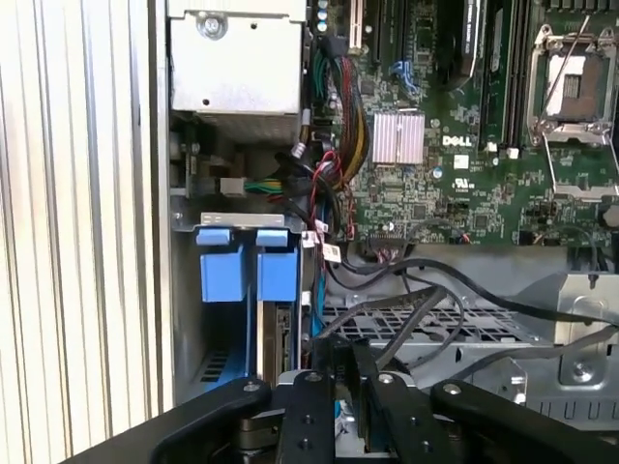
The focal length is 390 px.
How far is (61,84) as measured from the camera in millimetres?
329

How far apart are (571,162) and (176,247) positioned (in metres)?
0.349

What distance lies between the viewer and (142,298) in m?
0.355

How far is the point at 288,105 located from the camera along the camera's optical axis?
7.35 inches

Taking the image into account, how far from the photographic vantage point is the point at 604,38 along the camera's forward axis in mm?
331

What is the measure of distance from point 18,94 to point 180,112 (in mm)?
241

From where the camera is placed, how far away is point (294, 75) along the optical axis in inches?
7.31

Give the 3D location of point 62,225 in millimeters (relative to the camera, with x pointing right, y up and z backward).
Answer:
(-222, 10, -342)

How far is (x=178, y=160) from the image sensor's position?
21.2 centimetres

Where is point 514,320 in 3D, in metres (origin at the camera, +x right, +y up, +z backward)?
(0.175, -0.071, -0.325)

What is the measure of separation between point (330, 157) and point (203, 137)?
9.7 cm

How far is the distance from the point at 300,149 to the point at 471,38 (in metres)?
0.147

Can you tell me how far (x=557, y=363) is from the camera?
282 millimetres

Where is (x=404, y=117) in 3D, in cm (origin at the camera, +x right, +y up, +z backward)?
(8.1, 10.2, -32.4)

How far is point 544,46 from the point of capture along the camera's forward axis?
1.079 feet

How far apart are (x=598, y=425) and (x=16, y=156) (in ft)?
1.720

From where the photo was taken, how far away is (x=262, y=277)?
20.5 centimetres

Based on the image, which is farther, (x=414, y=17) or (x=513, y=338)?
(x=414, y=17)

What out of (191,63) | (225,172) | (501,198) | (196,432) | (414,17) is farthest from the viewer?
(501,198)

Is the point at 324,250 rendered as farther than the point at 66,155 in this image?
No

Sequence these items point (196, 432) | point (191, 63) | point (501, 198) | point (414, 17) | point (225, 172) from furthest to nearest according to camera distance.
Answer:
point (501, 198), point (414, 17), point (225, 172), point (191, 63), point (196, 432)

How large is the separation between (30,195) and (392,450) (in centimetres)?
37.8

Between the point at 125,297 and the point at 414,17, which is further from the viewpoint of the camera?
the point at 125,297
